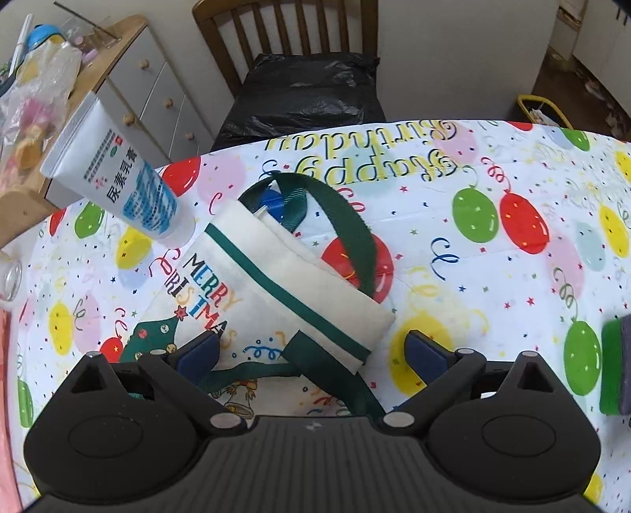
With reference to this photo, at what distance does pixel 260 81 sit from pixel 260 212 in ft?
2.046

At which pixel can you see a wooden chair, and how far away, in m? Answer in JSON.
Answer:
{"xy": [370, 26], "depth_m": 0.517}

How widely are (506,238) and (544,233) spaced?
36 millimetres

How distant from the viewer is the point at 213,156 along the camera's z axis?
219 mm

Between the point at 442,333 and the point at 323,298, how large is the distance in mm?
70

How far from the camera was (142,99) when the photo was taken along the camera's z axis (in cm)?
47.5

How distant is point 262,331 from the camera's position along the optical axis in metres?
0.134

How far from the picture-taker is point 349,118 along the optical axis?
0.545m

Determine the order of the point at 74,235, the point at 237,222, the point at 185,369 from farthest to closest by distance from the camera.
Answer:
the point at 74,235
the point at 237,222
the point at 185,369

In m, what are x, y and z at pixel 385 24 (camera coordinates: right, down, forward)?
(0.196, -0.639, 0.584)

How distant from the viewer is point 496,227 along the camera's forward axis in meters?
0.163

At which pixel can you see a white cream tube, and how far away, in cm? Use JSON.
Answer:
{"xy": [114, 178], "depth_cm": 12.4}

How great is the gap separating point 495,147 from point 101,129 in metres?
0.262

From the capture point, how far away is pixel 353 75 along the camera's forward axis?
568mm

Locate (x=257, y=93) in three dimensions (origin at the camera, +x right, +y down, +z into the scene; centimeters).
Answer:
(-13.0, -39.5, 60.3)

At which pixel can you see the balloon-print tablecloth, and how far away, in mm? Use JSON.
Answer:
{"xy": [493, 276], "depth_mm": 153}

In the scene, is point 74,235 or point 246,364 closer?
point 246,364

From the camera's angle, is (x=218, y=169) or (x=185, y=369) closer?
(x=185, y=369)

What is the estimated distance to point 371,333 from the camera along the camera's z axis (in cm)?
13.2

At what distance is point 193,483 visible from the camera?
3.8 cm
